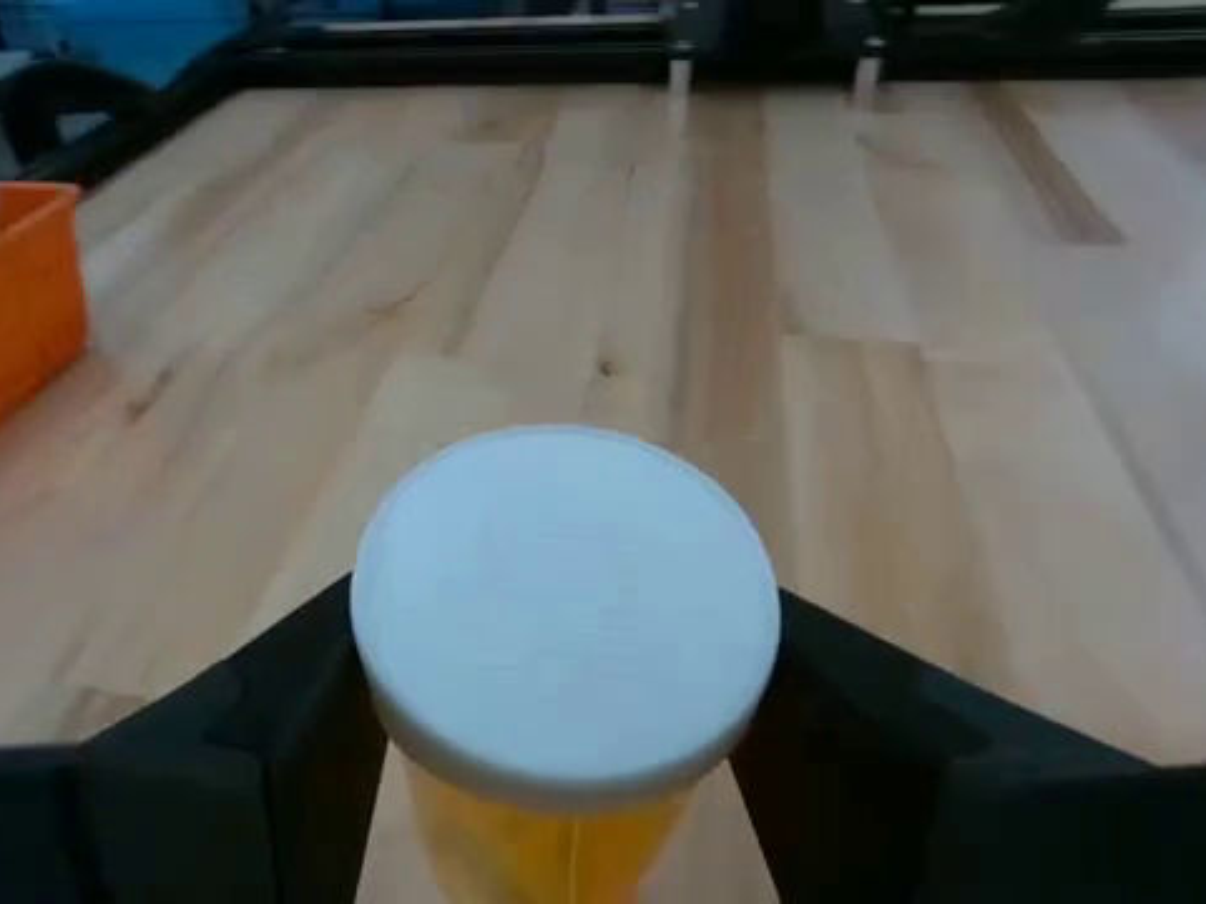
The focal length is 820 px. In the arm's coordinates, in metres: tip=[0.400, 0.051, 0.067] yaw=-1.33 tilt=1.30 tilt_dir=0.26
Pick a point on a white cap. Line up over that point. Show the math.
White cap: pixel (569, 626)
Where the gripper would land: (558, 604)
Error right in the image ≈ 0.000 m
Error up in the image ≈ -0.025 m
Image right, in the arm's axes = (cos(yaw), sin(yaw)) = (cos(-1.33), sin(-1.33)) = (0.238, -0.971)
Image up, in the arm's axes = (-sin(yaw), cos(yaw)) = (0.971, 0.238)
Move = error right × image right + error up × image up = 0.000 × (0.238, -0.971) + (-0.025) × (0.971, 0.238) = (-0.024, -0.006) m
New position = tip + move = (0.400, 0.051) + (-0.024, -0.006) = (0.376, 0.045) m
Distance to move = √((-0.024)² + (-0.006)²) = 0.025 m
Lined up already (within 0.02 m)? 0.025 ≥ 0.02, so no
